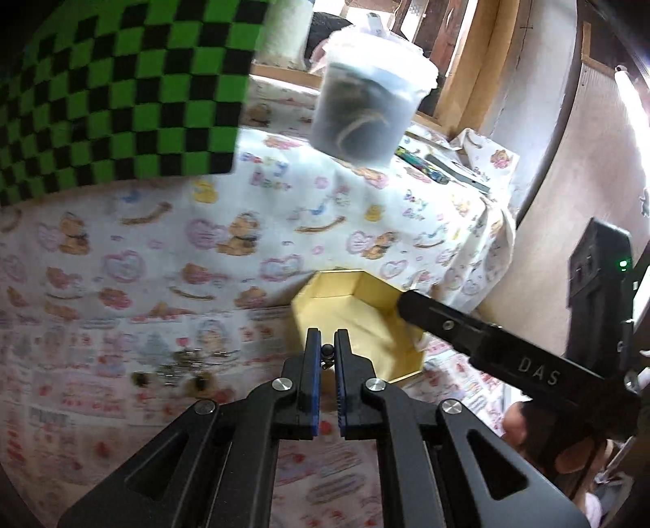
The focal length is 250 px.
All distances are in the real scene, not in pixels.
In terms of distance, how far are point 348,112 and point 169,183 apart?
13.4 cm

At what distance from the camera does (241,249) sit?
18.1cm

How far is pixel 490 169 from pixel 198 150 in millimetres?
389

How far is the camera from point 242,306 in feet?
0.745

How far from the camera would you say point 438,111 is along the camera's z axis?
32.8cm

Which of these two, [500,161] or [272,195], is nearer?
[272,195]

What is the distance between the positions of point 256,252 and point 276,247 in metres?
0.016

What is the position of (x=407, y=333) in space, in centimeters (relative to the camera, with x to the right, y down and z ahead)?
(8.6, 6.4, 24.0)

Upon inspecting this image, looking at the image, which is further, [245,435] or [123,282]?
[123,282]

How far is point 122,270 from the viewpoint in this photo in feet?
0.479

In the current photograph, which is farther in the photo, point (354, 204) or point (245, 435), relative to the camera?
point (354, 204)

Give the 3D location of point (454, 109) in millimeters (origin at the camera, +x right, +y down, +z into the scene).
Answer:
(223, -275, 315)

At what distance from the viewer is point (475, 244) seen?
11.18 inches

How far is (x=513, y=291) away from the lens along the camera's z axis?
0.320 m

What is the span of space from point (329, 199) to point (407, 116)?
0.098 m

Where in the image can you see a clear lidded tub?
(365,109)

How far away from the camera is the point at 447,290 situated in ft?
1.097

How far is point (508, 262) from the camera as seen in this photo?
0.312m

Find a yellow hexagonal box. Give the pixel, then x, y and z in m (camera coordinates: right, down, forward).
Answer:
(345, 308), at (0.024, 0.039, 0.260)
